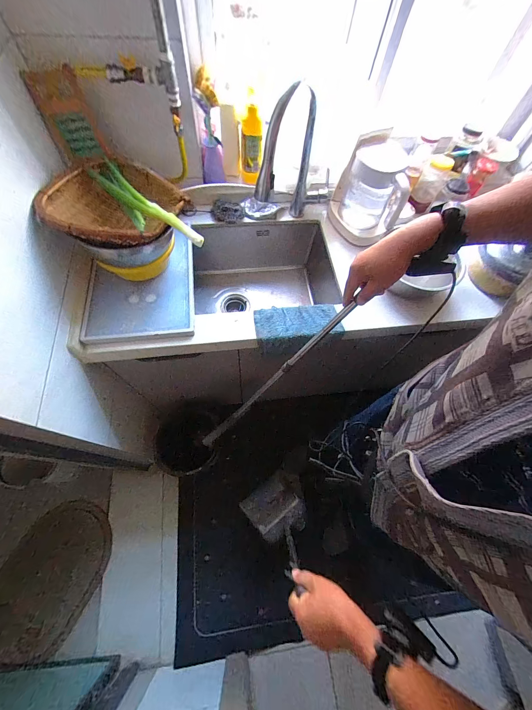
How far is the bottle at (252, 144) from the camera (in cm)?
82.0
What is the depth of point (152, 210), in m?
0.620
